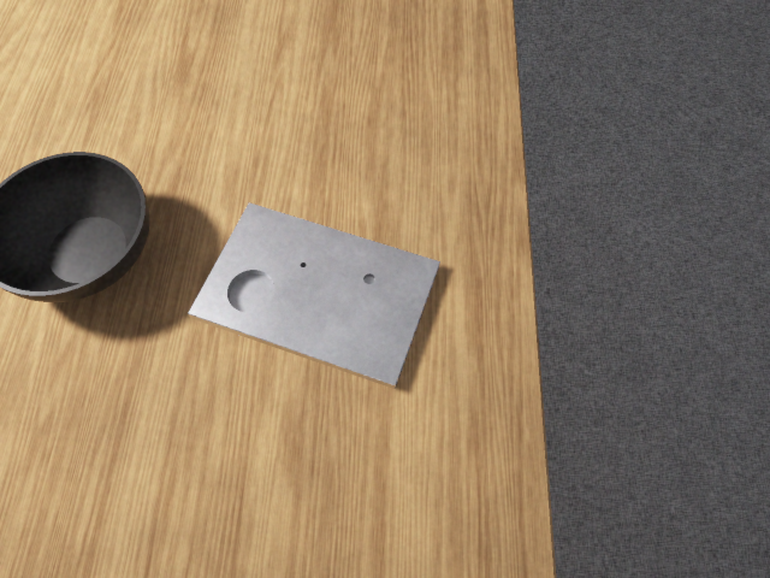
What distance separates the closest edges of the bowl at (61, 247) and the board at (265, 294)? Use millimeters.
approximately 48 mm

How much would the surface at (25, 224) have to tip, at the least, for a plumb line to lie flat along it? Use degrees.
approximately 42°

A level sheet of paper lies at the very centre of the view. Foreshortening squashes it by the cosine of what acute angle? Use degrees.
approximately 26°

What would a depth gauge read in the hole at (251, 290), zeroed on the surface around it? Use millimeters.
approximately 7 mm

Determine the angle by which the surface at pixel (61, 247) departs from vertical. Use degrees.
approximately 90°

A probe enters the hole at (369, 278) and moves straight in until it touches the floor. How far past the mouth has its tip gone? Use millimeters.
approximately 4 mm

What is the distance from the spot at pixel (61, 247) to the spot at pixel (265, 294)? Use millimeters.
approximately 161 mm

